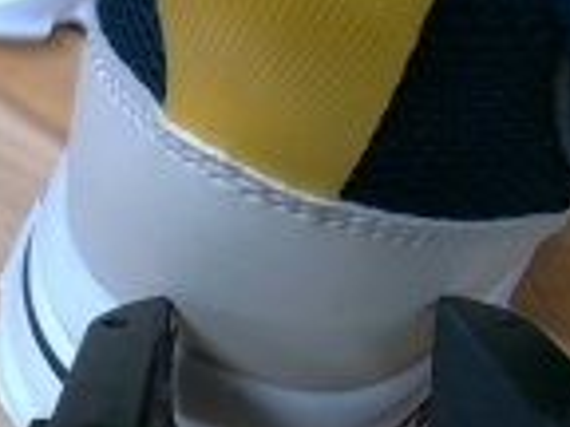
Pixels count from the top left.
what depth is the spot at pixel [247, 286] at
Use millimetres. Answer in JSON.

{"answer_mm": 94}

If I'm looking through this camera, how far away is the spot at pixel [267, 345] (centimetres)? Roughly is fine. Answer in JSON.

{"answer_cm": 10}

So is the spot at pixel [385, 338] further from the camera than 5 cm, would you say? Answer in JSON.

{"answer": true}

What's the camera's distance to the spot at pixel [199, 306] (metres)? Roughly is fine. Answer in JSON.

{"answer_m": 0.10}

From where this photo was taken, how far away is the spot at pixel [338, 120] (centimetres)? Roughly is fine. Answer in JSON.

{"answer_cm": 8}

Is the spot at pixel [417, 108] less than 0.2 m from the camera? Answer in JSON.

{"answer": true}

